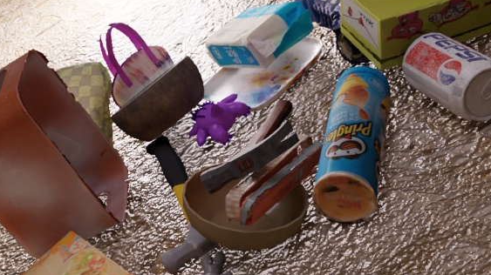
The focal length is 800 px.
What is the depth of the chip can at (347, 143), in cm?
98.0
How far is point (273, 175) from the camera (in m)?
0.93
